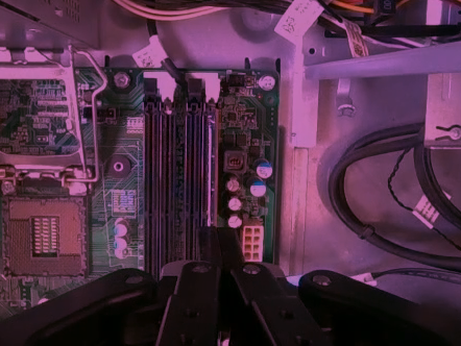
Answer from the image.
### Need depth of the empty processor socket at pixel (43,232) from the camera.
~8.3 inches

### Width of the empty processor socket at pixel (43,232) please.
~1.5 inches

